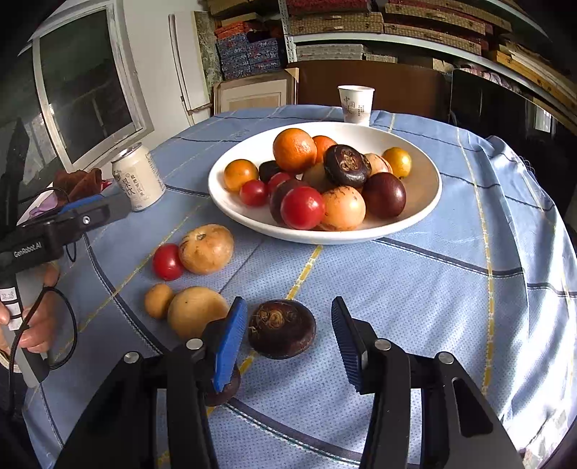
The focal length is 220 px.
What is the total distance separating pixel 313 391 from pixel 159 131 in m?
1.562

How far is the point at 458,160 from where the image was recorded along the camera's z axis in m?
0.276

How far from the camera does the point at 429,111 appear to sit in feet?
2.695

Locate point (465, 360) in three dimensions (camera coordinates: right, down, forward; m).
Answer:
(0.118, 0.077, 0.099)

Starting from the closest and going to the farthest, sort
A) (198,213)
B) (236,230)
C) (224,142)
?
(236,230), (198,213), (224,142)

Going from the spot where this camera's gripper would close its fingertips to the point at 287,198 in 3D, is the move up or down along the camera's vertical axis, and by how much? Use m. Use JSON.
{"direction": "up", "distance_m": 0.068}

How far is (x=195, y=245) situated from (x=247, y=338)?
0.079 m

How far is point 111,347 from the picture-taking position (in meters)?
0.132

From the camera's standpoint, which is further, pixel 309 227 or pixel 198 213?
pixel 198 213

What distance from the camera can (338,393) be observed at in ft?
0.353

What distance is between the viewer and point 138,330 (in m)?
0.146

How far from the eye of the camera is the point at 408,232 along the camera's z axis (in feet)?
0.604

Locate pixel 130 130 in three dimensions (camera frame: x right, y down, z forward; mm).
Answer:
(-1011, -736, 993)

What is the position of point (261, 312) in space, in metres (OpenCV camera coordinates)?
(-0.017, 0.040, 0.130)

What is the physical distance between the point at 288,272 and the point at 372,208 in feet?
0.287

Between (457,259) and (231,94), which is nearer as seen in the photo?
(457,259)

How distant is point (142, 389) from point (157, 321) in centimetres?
11.7

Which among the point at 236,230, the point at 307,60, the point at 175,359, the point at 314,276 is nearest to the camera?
the point at 175,359

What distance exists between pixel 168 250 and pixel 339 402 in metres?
0.169

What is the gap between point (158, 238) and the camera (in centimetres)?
22.3

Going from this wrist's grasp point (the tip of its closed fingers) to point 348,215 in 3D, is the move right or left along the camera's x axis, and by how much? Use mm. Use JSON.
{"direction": "right", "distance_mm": 40}

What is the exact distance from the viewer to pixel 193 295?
0.432ft

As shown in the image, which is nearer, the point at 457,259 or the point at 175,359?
the point at 175,359

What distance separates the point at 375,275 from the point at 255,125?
453mm

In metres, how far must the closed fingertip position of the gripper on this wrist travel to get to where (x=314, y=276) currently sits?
0.044

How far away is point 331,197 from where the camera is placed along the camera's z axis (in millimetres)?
154

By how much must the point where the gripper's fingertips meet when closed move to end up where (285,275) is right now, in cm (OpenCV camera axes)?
(-0.5, -1.4, 4.0)
